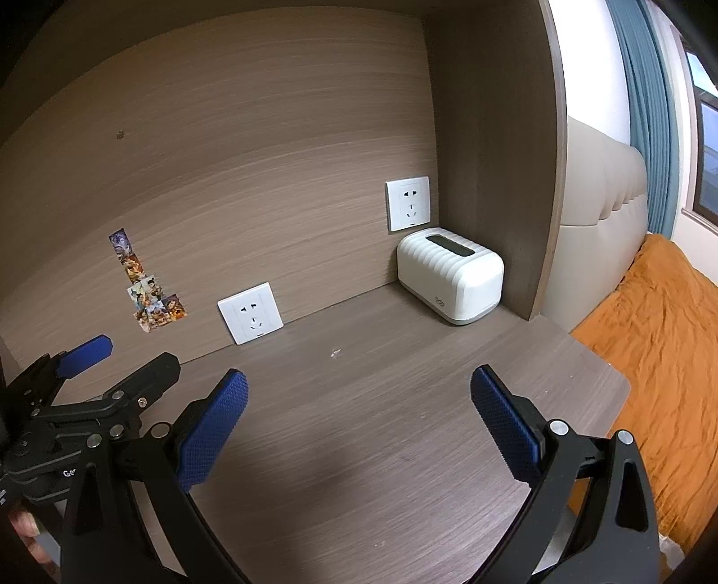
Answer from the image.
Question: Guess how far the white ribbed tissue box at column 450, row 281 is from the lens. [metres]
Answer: Around 0.370 metres.

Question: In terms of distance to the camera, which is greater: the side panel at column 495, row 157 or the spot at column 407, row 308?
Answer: The spot at column 407, row 308 is the more distant one.

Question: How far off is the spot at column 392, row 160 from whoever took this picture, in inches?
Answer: Maybe 15.9 inches.

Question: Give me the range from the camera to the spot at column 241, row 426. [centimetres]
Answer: It's 29.1 centimetres away.

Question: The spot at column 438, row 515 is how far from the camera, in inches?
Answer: 7.3 inches, roughly.

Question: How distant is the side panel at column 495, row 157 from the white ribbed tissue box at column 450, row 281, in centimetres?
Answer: approx 19.7 centimetres

